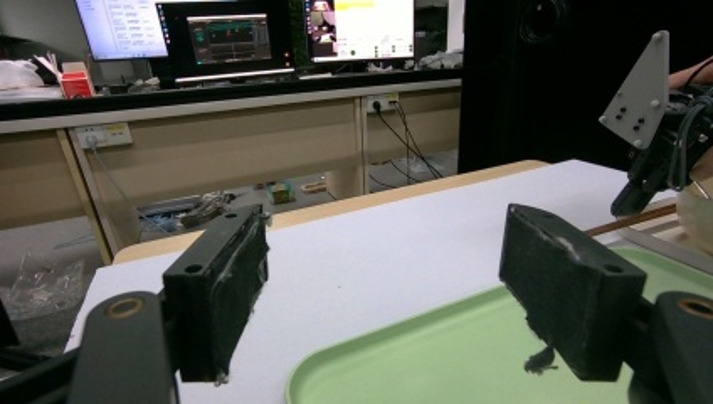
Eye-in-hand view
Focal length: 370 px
How far is it from the surface at (424, 228) over to the surface at (69, 191)? 1.54 m
Of the surface at (490, 221) and the surface at (106, 194), which lies nearer to the camera? The surface at (490, 221)
Check whether the surface at (179, 226) lies at a greater depth than the surface at (424, 228). (yes/no) Yes
How far from the camera would you say the surface at (365, 266) is? 0.40 m
If I'm looking through this camera, how far away is the surface at (69, 191)? 1.42 m
